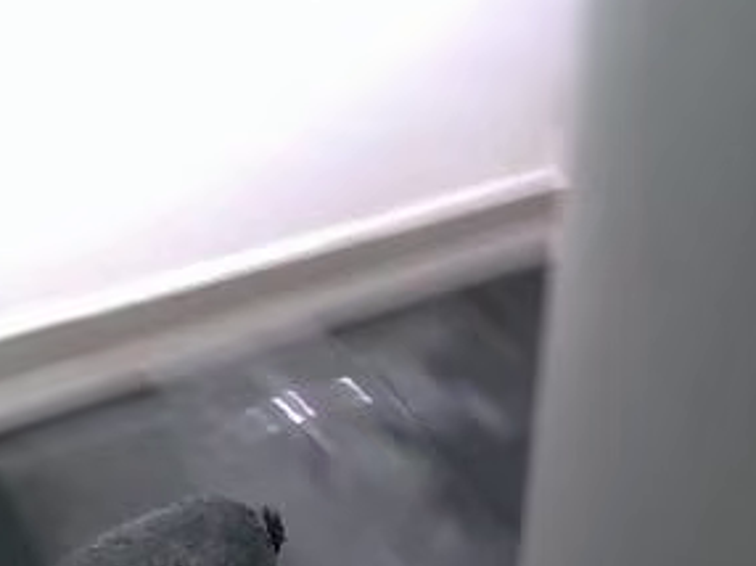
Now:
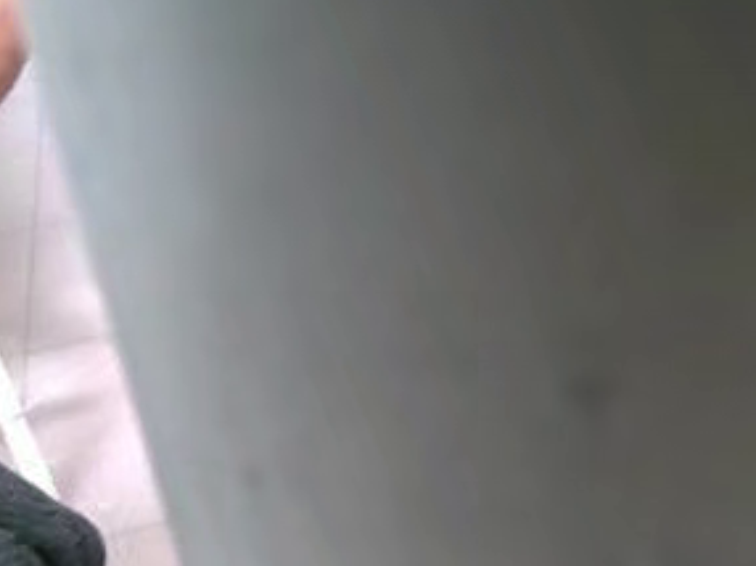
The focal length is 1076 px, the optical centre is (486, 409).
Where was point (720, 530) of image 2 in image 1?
out of view
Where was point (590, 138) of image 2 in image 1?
out of view
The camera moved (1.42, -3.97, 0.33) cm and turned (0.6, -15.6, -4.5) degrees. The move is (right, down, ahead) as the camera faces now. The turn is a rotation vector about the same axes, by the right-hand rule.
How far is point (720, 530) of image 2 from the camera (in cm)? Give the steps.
In image 1: out of view, so can't triangulate
Depth by eye: about 4.7 cm
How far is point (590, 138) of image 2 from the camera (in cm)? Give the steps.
In image 1: out of view, so can't triangulate
Depth by eye: about 4.0 cm
